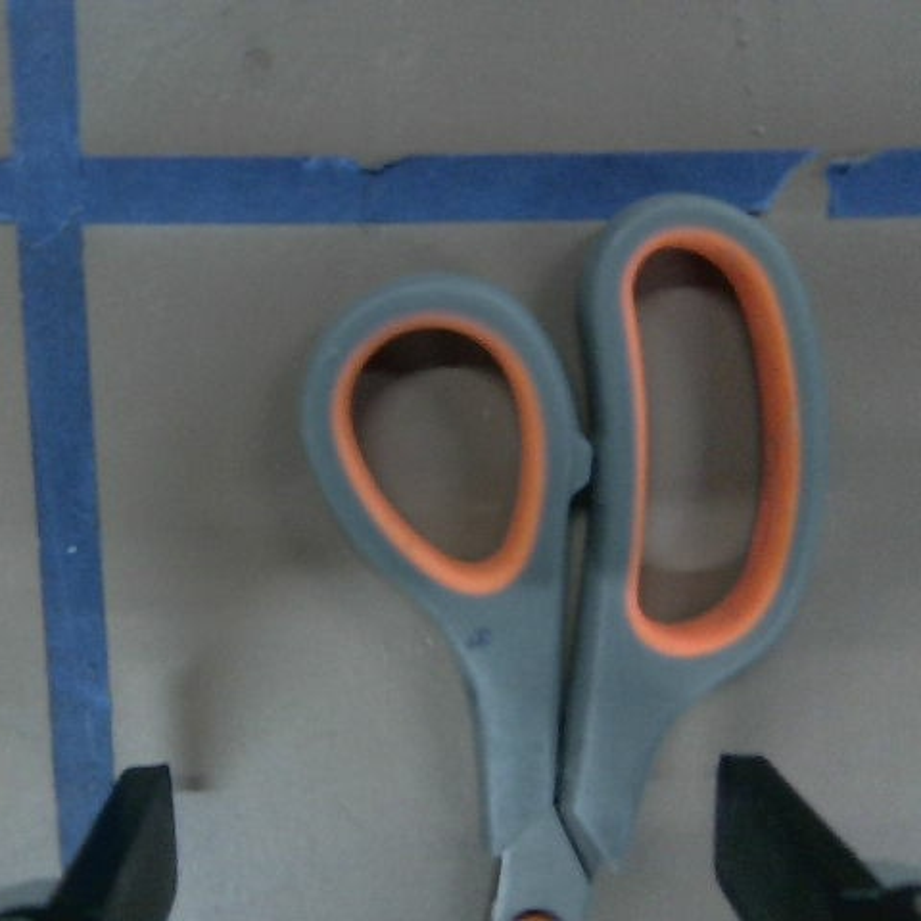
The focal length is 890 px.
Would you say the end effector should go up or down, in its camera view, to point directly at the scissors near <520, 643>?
Up

